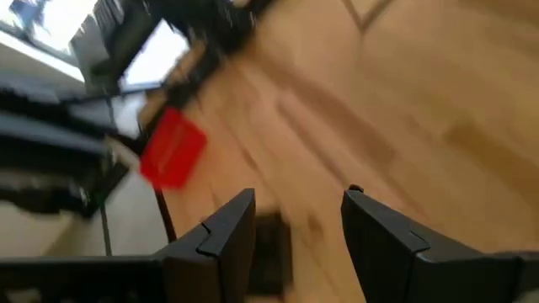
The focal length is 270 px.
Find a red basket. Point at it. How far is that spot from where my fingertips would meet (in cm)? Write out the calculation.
Where the fingertips would meet: at (300, 199), depth ≈ 10.9 cm
Red basket: at (173, 158), depth ≈ 55.6 cm
Ahead = object depth - fingertip depth = 55.6 - 10.9 = 44.7 cm
Right of the fingertips ≈ -21.8 cm
Down from the fingertips ≈ -0.6 cm
Straight-line distance = √(ahead² + right² + down²) = √(44.7² + (-21.8)² + (-0.6)²) = 49.7 cm
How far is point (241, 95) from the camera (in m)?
0.568
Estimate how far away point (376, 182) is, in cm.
35.9
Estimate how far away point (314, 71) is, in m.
0.477
